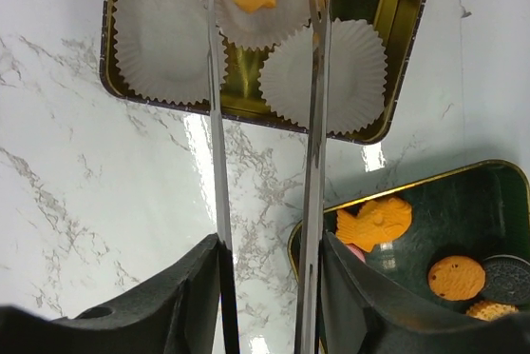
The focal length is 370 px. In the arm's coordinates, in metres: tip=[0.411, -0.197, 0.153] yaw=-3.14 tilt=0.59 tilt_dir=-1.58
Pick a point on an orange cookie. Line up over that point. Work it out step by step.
Orange cookie: pixel (456, 279)
Going straight down, the gripper lands at: (269, 168)
Offset right in the image ≈ 0.149 m
Offset up in the image ≈ -0.088 m
Image right, in the arm's axes = (cos(yaw), sin(yaw)) = (cos(-3.14), sin(-3.14)) = (-1.000, -0.002)
Image up, in the arm's axes = (-sin(yaw), cos(yaw)) = (0.002, -1.000)
Move = offset right · image right + offset up · image up = 0.149 · (-1.000, -0.002) + (-0.088) · (0.002, -1.000) = (-0.149, 0.088) m
New position = tip + move = (0.411, -0.197) + (-0.149, 0.088) = (0.262, -0.109) m
Length of the move = √((-0.149)² + 0.088²) = 0.173 m
Lined up to begin with (within 0.02 m)? 0.173 ≥ 0.02, so no
